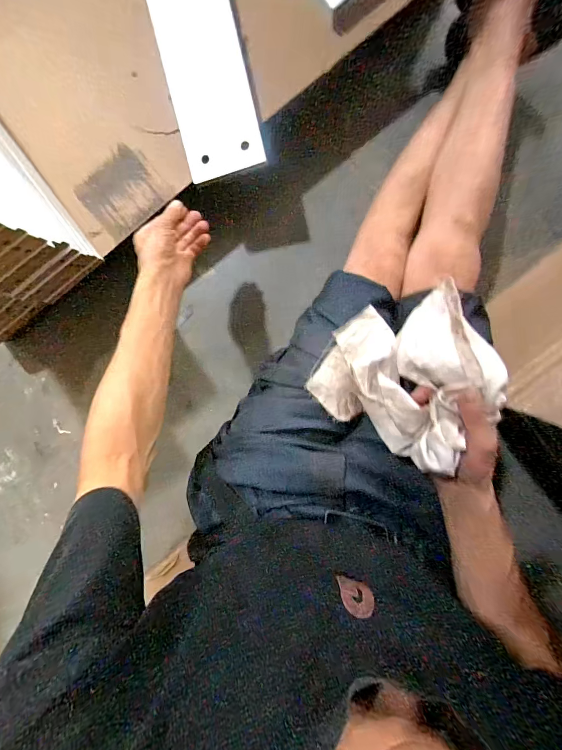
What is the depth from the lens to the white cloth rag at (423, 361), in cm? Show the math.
Edge pixels: (359, 312), (497, 421)
Real size across the view ≈ 20.0 cm
Apparent size = √((497 - 359)² + (421 - 312)²) = 176 px
Focal length ≈ 340 px
Distance = focal length · real size / apparent size = 340 · 20.0 / 176 = 38.6 cm
